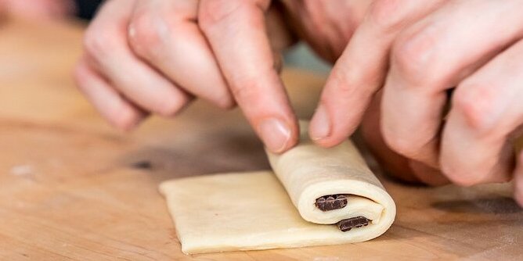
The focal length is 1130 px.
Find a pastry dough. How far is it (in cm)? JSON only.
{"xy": [279, 202], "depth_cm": 48.9}
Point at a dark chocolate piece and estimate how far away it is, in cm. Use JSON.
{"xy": [352, 223], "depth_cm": 45.5}
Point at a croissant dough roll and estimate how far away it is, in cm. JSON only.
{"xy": [334, 180], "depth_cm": 45.5}
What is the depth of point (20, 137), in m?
0.613
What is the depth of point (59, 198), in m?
0.523
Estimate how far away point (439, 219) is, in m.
0.483
